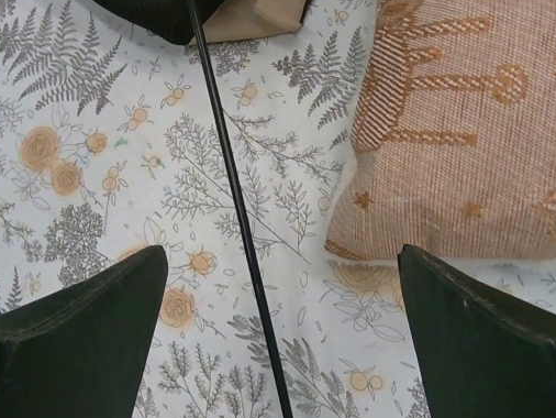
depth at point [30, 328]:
7.9 cm.
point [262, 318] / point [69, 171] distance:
21.6 cm.
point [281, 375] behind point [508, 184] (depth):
6.4 cm.
